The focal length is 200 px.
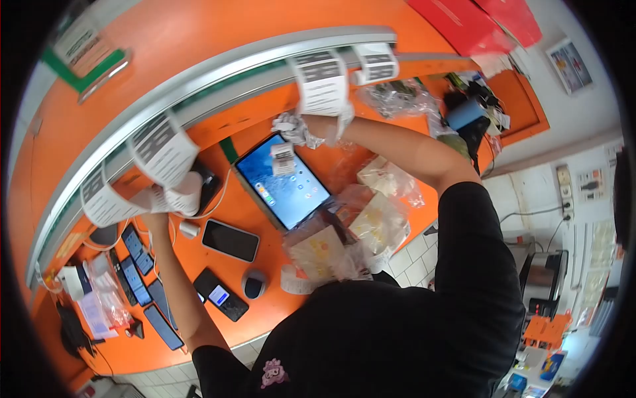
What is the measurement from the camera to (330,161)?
599 mm

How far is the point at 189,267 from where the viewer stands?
45.9 centimetres

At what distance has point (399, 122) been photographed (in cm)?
66.6

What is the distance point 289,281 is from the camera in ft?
1.43

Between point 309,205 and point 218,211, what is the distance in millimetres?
255

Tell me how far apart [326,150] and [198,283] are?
0.54 metres

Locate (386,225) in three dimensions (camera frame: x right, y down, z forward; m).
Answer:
(0.143, 0.058, 0.418)

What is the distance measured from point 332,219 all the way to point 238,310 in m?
0.36

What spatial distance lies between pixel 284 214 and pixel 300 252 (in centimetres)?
14.2

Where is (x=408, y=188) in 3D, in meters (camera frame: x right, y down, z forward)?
(0.268, -0.033, 0.579)

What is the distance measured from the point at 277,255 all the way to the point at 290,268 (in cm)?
8.6

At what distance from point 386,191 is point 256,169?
0.37 metres

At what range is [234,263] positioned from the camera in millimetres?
505

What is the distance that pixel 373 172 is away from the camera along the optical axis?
1.811ft

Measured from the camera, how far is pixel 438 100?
2.091 ft

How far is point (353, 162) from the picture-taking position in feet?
1.94

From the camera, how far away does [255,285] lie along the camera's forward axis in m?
0.46

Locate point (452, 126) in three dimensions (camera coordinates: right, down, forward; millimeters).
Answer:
(571, -313, 700)
